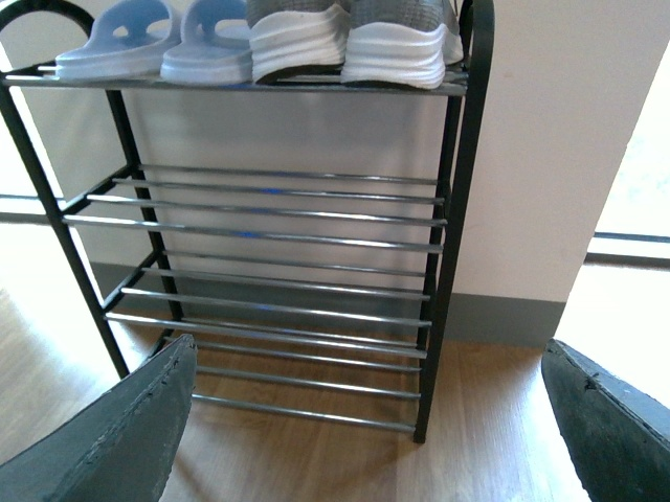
[INFO] estimated depth of pixel <452, 383>: 30 inches
[INFO] greater camera distance (pixel <91, 355>, pixel <106, 86>): Pixel <91, 355>
[INFO] depth at pixel <596, 322>: 34 inches
[INFO] viewer distance to pixel <292, 434>: 27 inches
[INFO] depth to pixel <133, 397>: 3 inches
[INFO] pixel <194, 464> distance from viewpoint: 25 inches
